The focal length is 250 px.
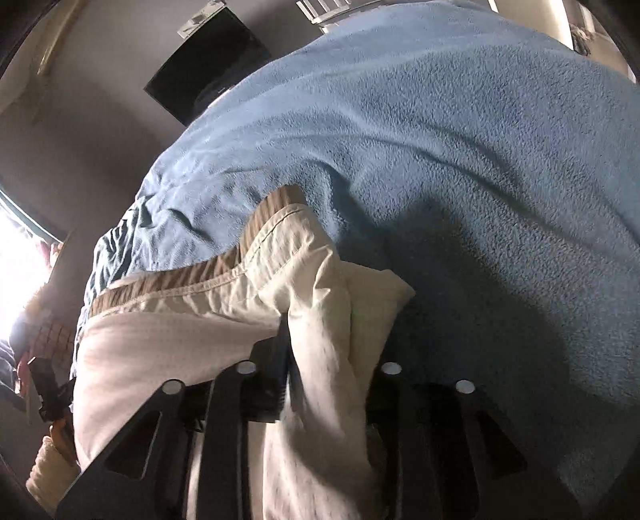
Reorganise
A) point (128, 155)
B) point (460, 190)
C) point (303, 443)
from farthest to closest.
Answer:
point (128, 155) > point (460, 190) > point (303, 443)

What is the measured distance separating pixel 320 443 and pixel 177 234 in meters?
0.374

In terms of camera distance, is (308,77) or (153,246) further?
(153,246)

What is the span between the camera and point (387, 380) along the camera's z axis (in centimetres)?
7.4

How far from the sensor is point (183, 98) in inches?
43.89

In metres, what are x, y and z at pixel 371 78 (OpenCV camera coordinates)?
(0.049, -0.171, 0.180)

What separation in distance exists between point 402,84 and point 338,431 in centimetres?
22.9

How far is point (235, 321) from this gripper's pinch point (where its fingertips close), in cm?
6.4

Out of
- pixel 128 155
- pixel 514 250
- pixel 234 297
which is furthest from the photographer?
pixel 128 155

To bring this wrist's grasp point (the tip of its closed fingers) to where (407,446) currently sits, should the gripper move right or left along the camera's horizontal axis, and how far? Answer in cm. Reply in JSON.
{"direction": "right", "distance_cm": 2.1}

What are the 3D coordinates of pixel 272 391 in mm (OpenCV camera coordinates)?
(-15, 42, 71)

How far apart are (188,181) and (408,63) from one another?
42.0 cm

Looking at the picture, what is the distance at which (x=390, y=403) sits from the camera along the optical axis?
0.068 m

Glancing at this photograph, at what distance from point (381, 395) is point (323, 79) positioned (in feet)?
1.017

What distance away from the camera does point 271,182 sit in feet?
0.791

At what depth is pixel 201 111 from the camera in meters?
1.221

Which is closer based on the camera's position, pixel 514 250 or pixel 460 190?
pixel 514 250

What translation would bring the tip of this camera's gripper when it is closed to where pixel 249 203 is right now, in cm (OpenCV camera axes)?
(-7.8, -10.1, 12.9)

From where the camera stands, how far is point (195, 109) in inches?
47.29

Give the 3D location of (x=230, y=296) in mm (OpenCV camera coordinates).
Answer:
(-59, 23, 155)

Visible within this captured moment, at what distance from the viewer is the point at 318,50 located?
306 millimetres

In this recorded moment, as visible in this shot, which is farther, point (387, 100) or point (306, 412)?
point (387, 100)

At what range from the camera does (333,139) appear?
0.648ft

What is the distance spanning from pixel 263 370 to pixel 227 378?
12mm

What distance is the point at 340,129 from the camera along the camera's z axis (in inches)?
7.65

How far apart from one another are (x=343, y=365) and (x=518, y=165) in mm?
140

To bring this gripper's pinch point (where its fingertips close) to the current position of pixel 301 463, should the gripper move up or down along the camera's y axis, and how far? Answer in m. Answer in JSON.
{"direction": "down", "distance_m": 0.029}
